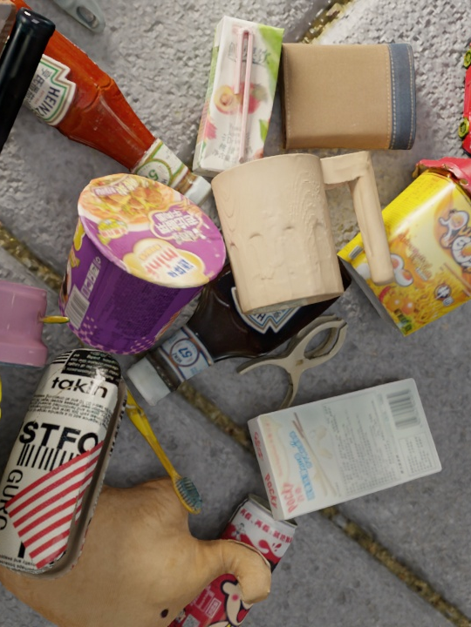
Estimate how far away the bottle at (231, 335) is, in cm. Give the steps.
Opposite edges: (128, 381), (336, 297)
Real span: about 18.3 cm
Apparent span = sqrt((336 - 128)^2 + (381 - 297)^2) = 224 px
Focal length: about 800 px
Distance from the camera = focal length * real span / apparent span = 800 * 18.3 / 224 = 65.4 cm
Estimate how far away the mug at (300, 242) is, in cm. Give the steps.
Opposite edges: (224, 243), (381, 211)
Real span: about 12.0 cm
Apparent span = sqrt((381 - 224)^2 + (243 - 211)^2) = 160 px
Distance from the camera = focal length * real span / apparent span = 800 * 12.0 / 160 = 60.0 cm
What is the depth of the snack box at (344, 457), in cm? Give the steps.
Opposite edges: (261, 472), (427, 420)
Real span: about 14.6 cm
Apparent span = sqrt((427 - 261)^2 + (472 - 420)^2) = 174 px
Distance from the camera = focal length * real span / apparent span = 800 * 14.6 / 174 = 67.1 cm
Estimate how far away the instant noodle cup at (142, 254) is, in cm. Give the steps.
Opposite edges: (132, 174), (132, 355)
Real span: about 13.4 cm
Apparent span = 355 - 174 = 181 px
Distance from the camera = focal length * real span / apparent span = 800 * 13.4 / 181 = 59.2 cm
